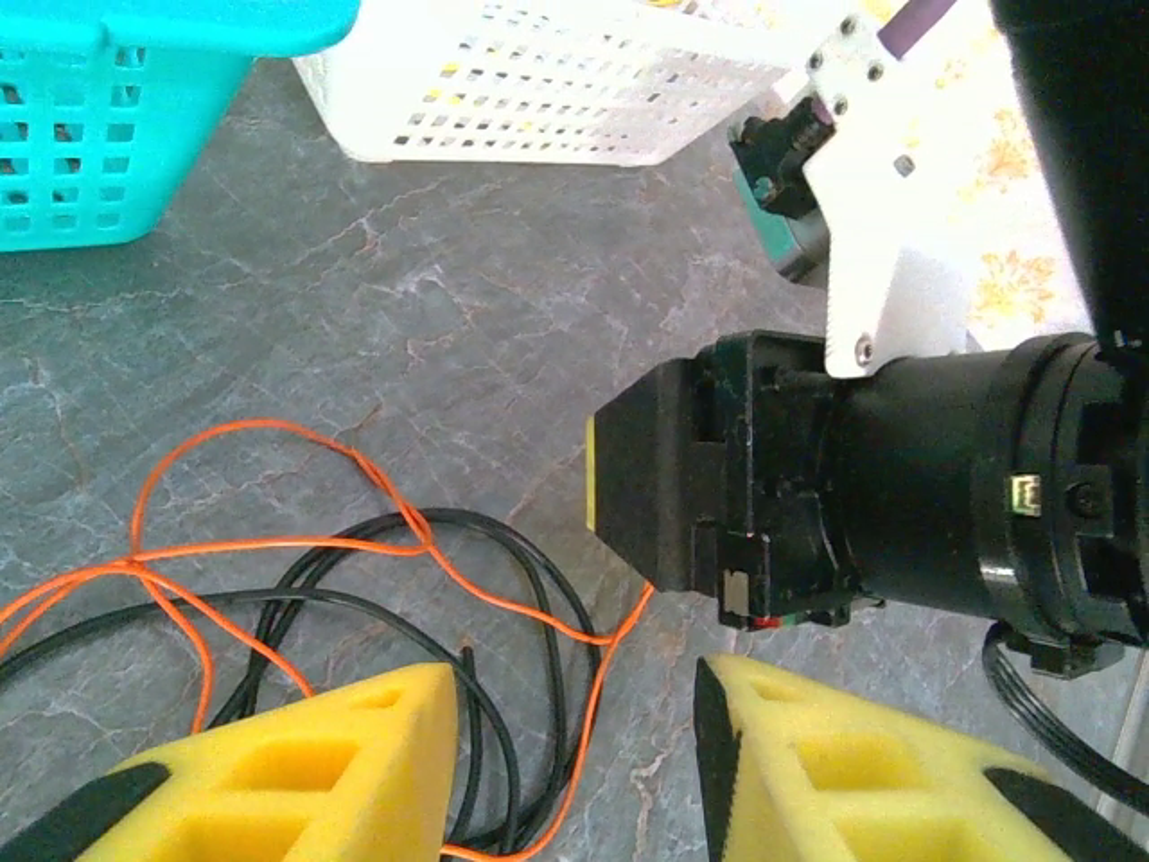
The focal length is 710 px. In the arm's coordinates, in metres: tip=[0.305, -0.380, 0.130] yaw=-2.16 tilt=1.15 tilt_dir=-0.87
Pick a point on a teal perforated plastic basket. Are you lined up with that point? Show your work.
Teal perforated plastic basket: at (117, 88)
Where the gripper would land, going straight down: (344, 802)
Gap right in the picture ≈ -0.095 m
Gap up in the picture ≈ 0.126 m
Picture right, in the arm's axes = (cos(yaw), sin(yaw)) = (cos(-2.16), sin(-2.16)) = (-0.556, -0.831)
Picture up, in the arm's axes = (-sin(yaw), cos(yaw)) = (0.831, -0.556)
Move = gap right × picture right + gap up × picture up = -0.095 × (-0.556, -0.831) + 0.126 × (0.831, -0.556) = (0.158, 0.009) m
Goal = tip + move = (0.305, -0.380) + (0.158, 0.009) = (0.463, -0.371) m
Distance to move = √(0.158² + 0.009²) = 0.158 m
Lined up (within 0.02 m)? 0.158 ≥ 0.02, so no
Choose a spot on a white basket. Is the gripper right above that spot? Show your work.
White basket: at (593, 81)
Where the gripper would land, going straight down: (344, 802)
Gap right in the picture ≈ 0.032 m
Gap up in the picture ≈ 0.245 m
Picture right, in the arm's axes = (cos(yaw), sin(yaw)) = (cos(-2.16), sin(-2.16)) = (-0.556, -0.831)
Picture up, in the arm's axes = (-sin(yaw), cos(yaw)) = (0.831, -0.556)
Move = gap right × picture right + gap up × picture up = 0.032 × (-0.556, -0.831) + 0.245 × (0.831, -0.556) = (0.186, -0.163) m
Goal = tip + move = (0.305, -0.380) + (0.186, -0.163) = (0.491, -0.543) m
Distance to move = √(0.186² + (-0.163)²) = 0.247 m
Lined up (within 0.02 m)? 0.247 ≥ 0.02, so no
